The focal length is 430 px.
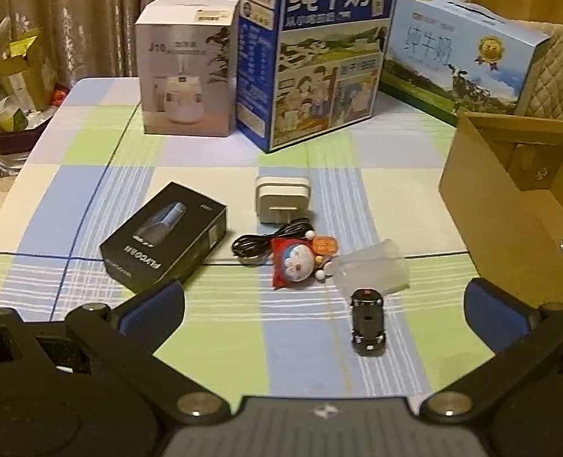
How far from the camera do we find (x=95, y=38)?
4.860 feet

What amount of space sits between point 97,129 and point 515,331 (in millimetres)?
671

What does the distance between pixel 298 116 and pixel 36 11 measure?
1.428m

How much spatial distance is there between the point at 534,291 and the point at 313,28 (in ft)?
1.363

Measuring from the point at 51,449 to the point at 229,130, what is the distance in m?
0.620

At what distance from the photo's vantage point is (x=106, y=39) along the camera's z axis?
149.6 centimetres

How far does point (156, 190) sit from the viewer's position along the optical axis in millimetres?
547

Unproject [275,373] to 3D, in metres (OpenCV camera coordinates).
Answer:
(-0.007, 0.133, 0.378)

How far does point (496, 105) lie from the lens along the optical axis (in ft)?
2.077

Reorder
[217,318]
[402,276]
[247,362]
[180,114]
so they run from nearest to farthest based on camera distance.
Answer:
[247,362], [217,318], [402,276], [180,114]

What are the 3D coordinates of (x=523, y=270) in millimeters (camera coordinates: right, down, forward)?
(236, 47, 373)

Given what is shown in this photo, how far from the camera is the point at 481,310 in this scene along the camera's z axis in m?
0.119

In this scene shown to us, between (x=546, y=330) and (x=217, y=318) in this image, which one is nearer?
(x=546, y=330)

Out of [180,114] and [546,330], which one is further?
[180,114]

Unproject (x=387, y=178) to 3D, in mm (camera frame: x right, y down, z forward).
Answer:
(151, -71, 599)

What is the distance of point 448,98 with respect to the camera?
0.699 m

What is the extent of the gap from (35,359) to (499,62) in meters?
0.720

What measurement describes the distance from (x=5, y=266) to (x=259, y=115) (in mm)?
397

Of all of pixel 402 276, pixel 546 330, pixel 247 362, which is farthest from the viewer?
pixel 402 276

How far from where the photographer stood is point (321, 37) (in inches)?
21.05

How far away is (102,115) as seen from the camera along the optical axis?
0.664 meters

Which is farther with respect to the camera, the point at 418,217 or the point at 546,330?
the point at 418,217

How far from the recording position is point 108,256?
1.351 feet
